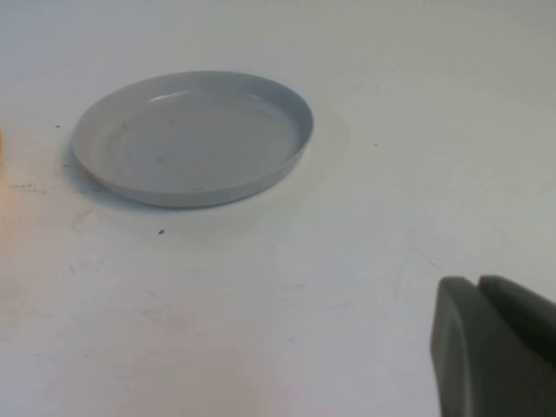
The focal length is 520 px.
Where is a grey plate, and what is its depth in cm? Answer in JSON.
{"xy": [192, 140], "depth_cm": 42.0}
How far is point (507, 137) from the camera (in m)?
0.430
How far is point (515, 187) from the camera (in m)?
0.379
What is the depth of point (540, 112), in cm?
46.3
